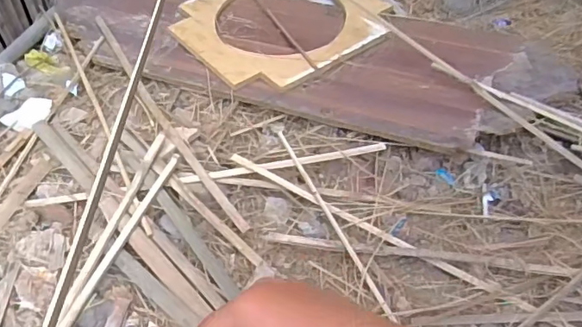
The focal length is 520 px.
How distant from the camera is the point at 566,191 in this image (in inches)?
43.29

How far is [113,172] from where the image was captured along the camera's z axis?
3.368ft

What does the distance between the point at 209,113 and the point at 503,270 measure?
65.2 centimetres

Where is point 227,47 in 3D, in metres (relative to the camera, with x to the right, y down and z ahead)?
(-0.156, -0.278, 1.241)

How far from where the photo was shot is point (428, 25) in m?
1.314

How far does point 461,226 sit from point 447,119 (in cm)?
21.8

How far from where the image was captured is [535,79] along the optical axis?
1.160m

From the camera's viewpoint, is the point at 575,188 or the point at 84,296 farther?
the point at 575,188

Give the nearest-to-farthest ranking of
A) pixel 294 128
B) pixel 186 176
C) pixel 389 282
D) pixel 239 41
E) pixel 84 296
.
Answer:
pixel 84 296, pixel 389 282, pixel 186 176, pixel 294 128, pixel 239 41

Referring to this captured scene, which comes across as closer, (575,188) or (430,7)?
(575,188)

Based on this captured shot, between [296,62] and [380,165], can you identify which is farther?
[296,62]

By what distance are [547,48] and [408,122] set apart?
0.402 metres

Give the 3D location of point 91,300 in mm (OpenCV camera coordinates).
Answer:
(-340, 235, 859)

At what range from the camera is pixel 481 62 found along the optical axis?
1.224 m

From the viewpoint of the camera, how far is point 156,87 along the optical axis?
1.223 meters

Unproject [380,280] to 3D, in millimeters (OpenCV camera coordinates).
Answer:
(149, 201, 935)

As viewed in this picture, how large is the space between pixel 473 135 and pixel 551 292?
0.986 feet

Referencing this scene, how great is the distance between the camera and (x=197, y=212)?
1.015 m

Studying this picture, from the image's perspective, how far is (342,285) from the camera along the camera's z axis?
0.948 metres

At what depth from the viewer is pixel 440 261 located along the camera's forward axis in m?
0.960

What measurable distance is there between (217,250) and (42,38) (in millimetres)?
842

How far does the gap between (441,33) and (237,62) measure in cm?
48.9

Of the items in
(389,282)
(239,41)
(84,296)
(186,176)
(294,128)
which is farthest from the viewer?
(239,41)
